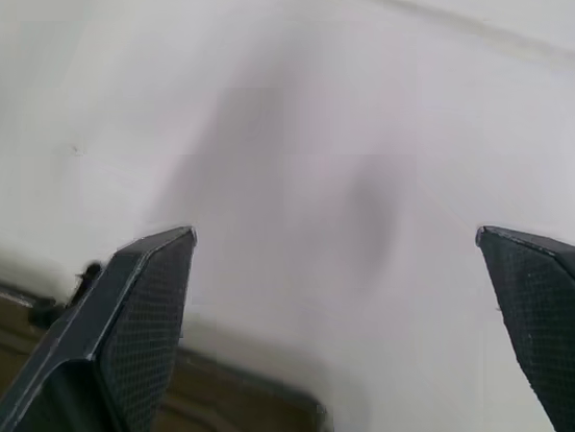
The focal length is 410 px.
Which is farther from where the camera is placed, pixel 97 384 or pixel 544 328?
pixel 544 328

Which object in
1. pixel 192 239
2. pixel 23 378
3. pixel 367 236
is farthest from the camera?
pixel 367 236

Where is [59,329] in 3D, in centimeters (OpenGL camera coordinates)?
(-3.4, -1.7, -6.0)

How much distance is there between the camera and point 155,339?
7.4 cm

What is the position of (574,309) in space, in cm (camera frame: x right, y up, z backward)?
(4.8, -1.6, -6.9)

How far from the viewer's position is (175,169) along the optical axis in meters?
0.182

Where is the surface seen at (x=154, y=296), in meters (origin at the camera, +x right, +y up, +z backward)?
(-0.024, -0.015, -0.074)

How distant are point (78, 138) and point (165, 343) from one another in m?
0.142

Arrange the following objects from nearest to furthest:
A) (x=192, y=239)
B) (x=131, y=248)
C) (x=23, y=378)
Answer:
1. (x=23, y=378)
2. (x=131, y=248)
3. (x=192, y=239)

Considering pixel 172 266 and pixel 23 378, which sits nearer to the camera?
pixel 23 378

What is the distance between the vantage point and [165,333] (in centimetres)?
7.9

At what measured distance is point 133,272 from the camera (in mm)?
69

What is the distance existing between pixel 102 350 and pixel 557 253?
0.078 meters

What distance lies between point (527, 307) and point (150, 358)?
7.3cm

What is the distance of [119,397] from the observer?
0.201ft

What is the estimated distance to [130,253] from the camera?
7.5 centimetres

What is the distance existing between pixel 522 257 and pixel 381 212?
0.094 m

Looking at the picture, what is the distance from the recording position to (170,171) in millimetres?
182

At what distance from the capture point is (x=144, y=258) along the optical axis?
73mm

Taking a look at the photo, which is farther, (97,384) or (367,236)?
(367,236)

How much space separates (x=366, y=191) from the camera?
0.182 meters

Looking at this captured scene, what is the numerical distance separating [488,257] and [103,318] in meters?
0.086
